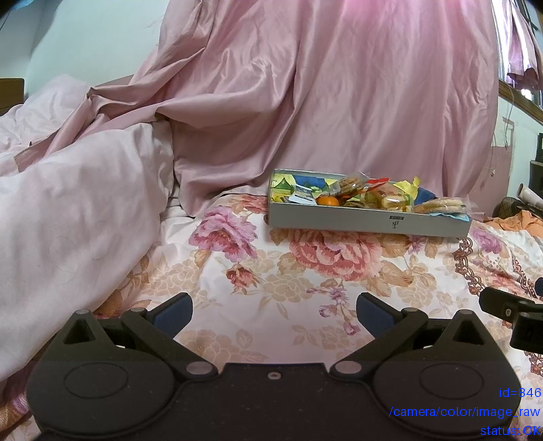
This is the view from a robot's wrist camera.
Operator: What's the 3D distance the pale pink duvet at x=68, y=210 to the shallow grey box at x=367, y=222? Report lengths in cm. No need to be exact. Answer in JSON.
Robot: {"answer_cm": 35}
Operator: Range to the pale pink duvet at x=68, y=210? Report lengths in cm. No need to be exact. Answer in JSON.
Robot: {"answer_cm": 17}
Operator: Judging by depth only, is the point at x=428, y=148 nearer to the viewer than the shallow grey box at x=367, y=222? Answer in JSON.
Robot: {"answer": false}
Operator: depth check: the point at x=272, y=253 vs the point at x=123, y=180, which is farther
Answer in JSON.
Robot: {"answer": "point at x=272, y=253"}
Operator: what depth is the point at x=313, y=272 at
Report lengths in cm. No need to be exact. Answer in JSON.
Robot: {"answer_cm": 35}
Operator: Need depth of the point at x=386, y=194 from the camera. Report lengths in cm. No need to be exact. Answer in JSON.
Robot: {"answer_cm": 35}
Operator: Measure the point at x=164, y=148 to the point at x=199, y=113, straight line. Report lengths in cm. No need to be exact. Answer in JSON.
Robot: {"answer_cm": 8}
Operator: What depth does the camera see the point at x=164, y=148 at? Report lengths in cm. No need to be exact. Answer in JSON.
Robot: {"answer_cm": 38}
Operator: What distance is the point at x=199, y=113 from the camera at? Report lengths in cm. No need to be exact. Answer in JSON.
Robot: {"answer_cm": 37}
